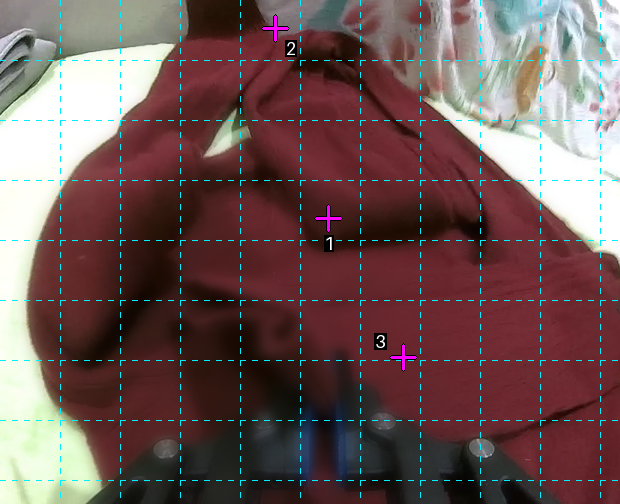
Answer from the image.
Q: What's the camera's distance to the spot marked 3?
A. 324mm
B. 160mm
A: B. 160mm
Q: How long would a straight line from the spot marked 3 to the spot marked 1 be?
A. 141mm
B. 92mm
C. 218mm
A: B. 92mm
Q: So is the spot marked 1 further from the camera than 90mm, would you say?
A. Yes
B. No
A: A. Yes
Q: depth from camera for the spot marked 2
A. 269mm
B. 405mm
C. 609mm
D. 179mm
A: A. 269mm
